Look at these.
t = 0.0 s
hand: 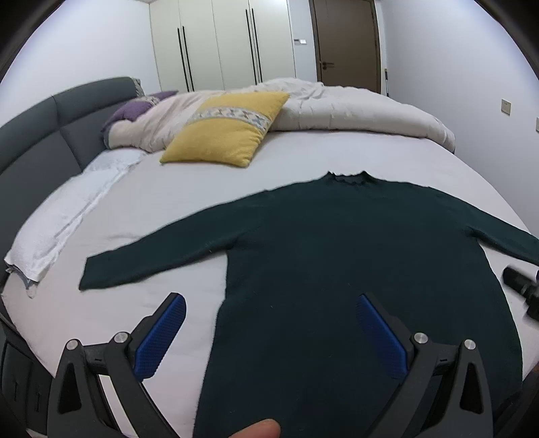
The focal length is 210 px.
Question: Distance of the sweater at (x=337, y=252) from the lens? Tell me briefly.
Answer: 0.277 meters, roughly.

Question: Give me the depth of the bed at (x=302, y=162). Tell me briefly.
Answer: It's roughly 0.537 meters from the lens.

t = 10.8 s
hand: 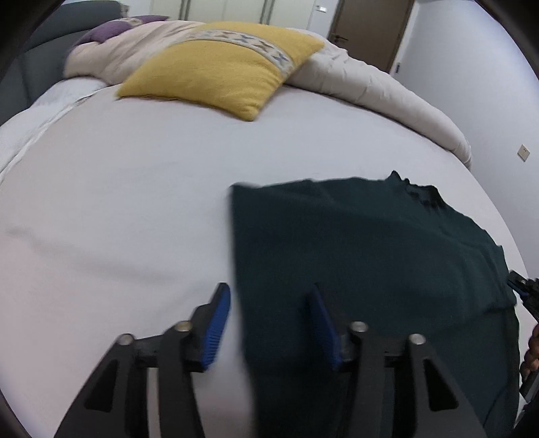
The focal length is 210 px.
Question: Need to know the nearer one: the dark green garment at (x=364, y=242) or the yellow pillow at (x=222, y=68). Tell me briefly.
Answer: It's the dark green garment.

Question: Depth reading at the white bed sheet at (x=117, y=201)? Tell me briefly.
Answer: 0.155 meters, roughly.

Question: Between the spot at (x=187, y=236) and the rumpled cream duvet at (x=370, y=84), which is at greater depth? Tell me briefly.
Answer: My answer is the rumpled cream duvet at (x=370, y=84).

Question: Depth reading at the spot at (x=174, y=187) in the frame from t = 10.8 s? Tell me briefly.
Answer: It's 0.177 meters away.

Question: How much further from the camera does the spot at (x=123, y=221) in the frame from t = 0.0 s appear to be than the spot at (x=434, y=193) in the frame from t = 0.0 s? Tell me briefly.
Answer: The gap is 0.083 meters.

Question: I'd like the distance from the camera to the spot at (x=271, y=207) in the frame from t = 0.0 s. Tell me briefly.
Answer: Approximately 0.381 meters.

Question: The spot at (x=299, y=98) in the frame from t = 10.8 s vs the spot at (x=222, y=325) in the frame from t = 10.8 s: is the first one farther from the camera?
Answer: Yes.

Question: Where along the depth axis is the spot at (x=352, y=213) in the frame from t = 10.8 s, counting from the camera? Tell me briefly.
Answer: Around 0.174 meters.

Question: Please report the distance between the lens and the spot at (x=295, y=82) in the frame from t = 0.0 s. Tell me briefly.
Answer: About 0.884 meters.

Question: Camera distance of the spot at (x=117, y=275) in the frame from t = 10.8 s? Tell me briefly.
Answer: About 0.116 meters.

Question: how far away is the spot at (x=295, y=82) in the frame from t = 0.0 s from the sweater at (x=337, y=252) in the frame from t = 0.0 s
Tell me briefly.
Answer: Around 1.022 meters.

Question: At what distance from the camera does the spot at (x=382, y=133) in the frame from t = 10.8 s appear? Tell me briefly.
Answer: Depth: 0.394 meters.

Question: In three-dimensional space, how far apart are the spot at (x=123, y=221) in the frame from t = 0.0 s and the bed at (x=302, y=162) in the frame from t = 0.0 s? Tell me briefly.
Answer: They're about 0.501 meters apart.

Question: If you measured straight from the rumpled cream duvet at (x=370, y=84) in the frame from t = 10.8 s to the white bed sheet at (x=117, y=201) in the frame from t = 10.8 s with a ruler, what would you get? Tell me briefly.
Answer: Roughly 0.666 meters.

